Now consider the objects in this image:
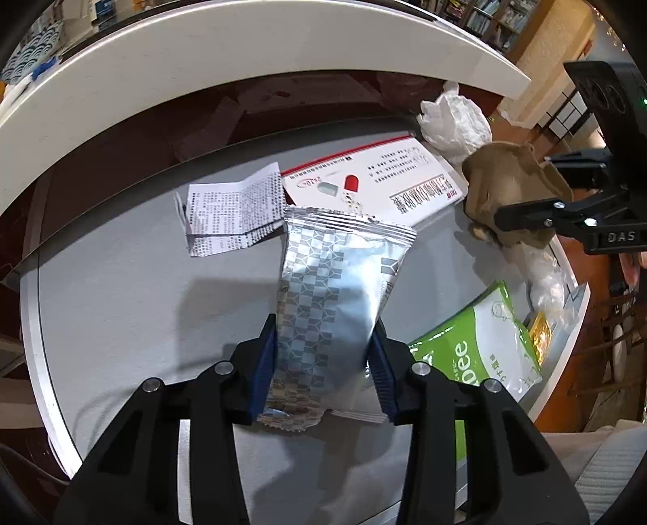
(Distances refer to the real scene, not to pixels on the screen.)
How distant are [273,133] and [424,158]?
5.25 inches

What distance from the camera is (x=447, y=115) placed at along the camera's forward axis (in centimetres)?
16.6

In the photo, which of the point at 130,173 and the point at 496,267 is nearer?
the point at 130,173

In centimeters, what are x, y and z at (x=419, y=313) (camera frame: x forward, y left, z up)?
(16.3, -7.0, -3.5)

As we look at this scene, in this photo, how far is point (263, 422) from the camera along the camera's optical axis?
4.48 inches

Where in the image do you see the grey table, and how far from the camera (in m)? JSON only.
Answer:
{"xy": [121, 315], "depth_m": 0.125}

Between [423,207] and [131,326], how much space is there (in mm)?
225

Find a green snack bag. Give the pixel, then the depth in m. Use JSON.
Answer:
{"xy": [477, 355], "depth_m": 0.144}

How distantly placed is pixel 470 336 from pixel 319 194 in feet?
0.482

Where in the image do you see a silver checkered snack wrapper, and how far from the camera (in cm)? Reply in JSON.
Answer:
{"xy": [336, 299], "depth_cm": 10.7}

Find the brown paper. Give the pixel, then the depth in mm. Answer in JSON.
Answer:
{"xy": [510, 190], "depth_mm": 138}

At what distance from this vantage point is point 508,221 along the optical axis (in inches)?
5.06

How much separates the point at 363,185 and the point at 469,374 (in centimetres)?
15.5

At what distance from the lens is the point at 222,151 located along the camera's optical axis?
0.598ft

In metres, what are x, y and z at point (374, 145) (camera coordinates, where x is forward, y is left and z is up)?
(0.187, -0.045, 0.099)

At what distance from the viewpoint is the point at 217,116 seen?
0.424 ft

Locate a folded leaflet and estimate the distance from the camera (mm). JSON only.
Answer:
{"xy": [235, 210], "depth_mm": 160}

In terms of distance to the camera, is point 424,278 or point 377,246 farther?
point 424,278

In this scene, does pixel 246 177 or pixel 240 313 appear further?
pixel 246 177

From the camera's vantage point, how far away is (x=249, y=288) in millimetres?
150

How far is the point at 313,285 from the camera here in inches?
4.29

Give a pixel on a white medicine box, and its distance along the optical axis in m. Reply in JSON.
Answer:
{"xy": [376, 186], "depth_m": 0.172}

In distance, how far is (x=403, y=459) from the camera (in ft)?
0.402
